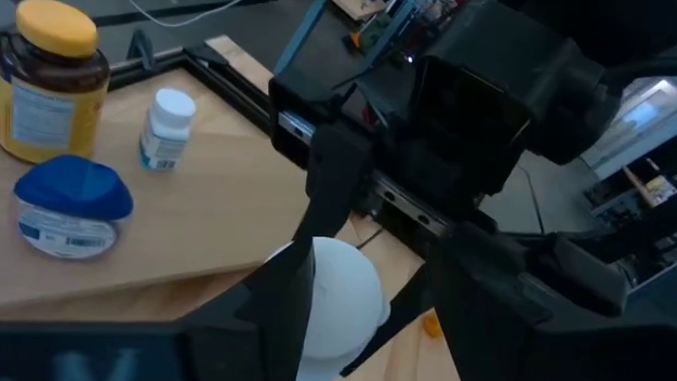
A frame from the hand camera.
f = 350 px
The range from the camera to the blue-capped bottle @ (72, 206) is 0.239 metres.
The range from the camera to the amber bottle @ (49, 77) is 0.263 metres.
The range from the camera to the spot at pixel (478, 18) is 0.121 metres.
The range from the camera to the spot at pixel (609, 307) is 0.129 metres.
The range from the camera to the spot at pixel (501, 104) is 0.121 metres.
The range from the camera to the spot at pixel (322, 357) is 0.101 metres.
